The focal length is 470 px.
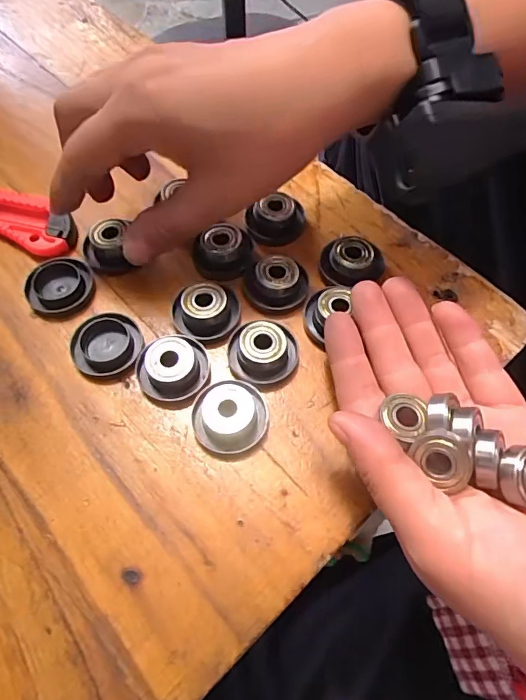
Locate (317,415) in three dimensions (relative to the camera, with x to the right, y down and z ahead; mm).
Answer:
(24, 30, 213)

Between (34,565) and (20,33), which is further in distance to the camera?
(20,33)

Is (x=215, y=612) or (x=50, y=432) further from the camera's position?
(x=50, y=432)

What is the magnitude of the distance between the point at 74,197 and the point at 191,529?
154 millimetres

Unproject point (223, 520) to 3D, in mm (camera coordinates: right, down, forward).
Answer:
(-16, 69, 191)

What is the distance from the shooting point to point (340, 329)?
20.5 centimetres

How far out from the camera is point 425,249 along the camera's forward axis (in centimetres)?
25.8

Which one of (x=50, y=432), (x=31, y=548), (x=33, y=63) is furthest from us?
(x=33, y=63)

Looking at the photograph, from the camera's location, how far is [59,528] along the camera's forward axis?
19.0 cm

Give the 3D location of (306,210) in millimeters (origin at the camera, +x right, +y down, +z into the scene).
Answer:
(25, -80, 271)

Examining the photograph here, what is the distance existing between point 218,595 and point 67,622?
0.056 meters

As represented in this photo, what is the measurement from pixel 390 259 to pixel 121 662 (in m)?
0.217

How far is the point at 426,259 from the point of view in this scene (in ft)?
0.836

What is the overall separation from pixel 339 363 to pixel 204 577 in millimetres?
100

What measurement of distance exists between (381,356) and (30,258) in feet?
0.616

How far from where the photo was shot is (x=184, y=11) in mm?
1331

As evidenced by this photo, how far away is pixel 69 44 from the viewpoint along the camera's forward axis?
1.144 ft

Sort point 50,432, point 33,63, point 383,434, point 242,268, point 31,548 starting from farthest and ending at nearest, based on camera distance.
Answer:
point 33,63
point 242,268
point 50,432
point 31,548
point 383,434

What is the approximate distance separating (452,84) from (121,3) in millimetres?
1613

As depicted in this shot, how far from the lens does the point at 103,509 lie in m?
0.193

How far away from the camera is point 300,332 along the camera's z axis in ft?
0.762

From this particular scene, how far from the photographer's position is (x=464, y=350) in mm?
198

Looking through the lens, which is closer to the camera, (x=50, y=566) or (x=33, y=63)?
(x=50, y=566)
